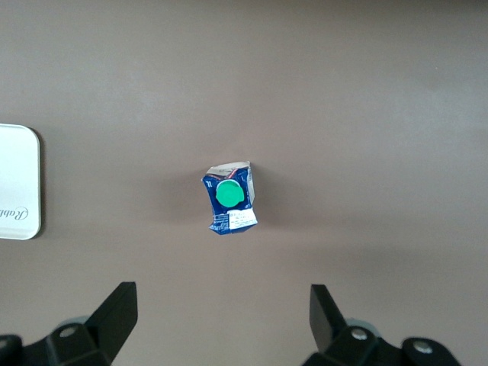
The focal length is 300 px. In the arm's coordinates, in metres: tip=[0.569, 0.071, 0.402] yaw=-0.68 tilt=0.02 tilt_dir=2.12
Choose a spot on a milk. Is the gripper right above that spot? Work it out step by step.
Milk: at (231, 198)
Where the gripper would land: (238, 213)
Offset right in the picture ≈ -0.009 m
Offset up in the picture ≈ 0.020 m
Picture right, in the arm's axes = (cos(yaw), sin(yaw)) = (cos(-0.68), sin(-0.68)) = (0.778, -0.629)
Picture up, in the arm's axes = (-sin(yaw), cos(yaw)) = (0.629, 0.778)
Move = offset right × picture right + offset up × picture up = -0.009 × (0.778, -0.629) + 0.020 × (0.629, 0.778) = (0.006, 0.021) m
Target = tip + move = (0.569, 0.071) + (0.006, 0.021) = (0.575, 0.092) m
Length of the move = √(0.006² + 0.021²) = 0.022 m
Lined up (within 0.02 m)? 0.022 ≥ 0.02, so no
